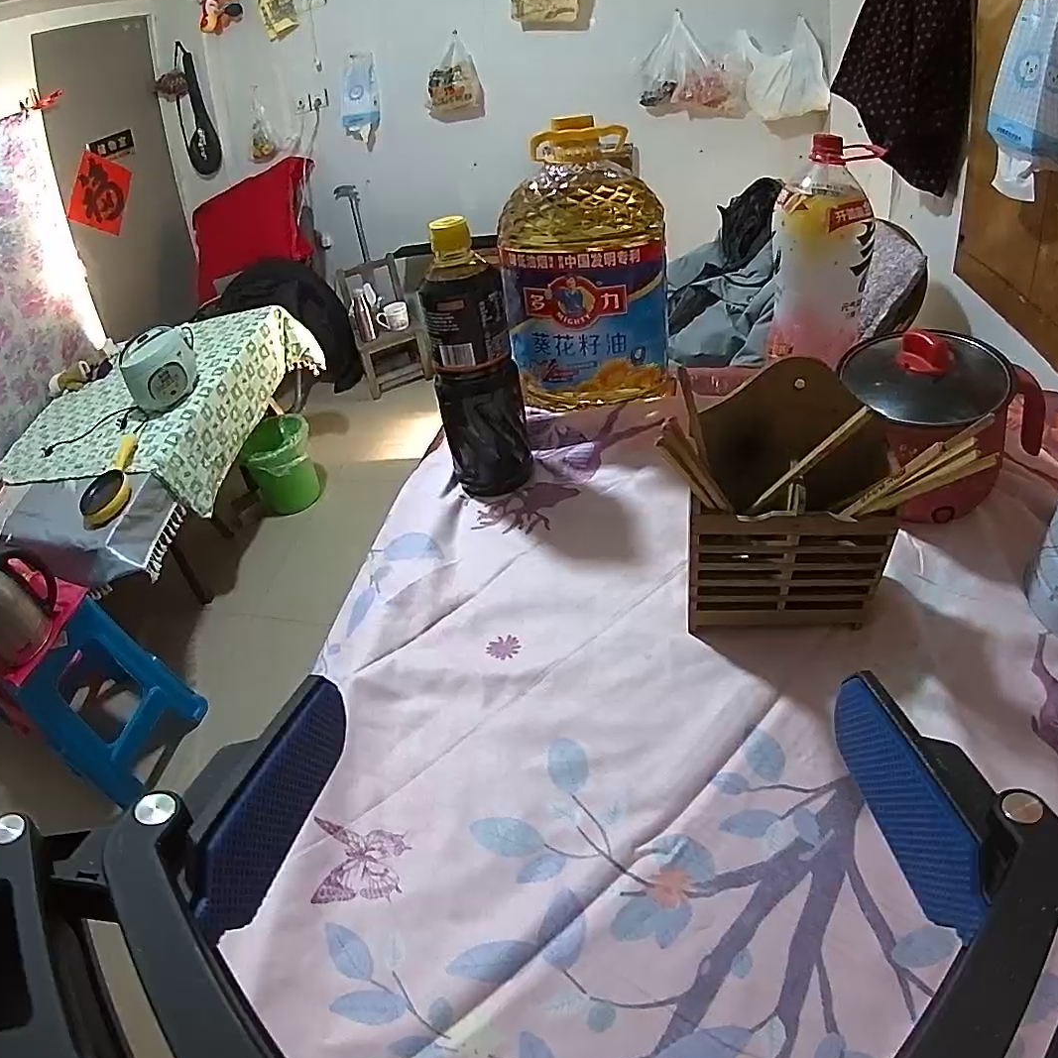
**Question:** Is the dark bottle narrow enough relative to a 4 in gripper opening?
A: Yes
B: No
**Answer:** A

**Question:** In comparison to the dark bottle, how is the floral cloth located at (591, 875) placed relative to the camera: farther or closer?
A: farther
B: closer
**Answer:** B

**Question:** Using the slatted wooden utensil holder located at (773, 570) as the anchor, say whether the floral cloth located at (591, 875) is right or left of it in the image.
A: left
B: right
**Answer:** A

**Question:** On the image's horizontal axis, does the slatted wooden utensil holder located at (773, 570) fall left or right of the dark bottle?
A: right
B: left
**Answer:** A

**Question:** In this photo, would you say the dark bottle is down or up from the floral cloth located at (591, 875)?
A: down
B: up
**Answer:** B

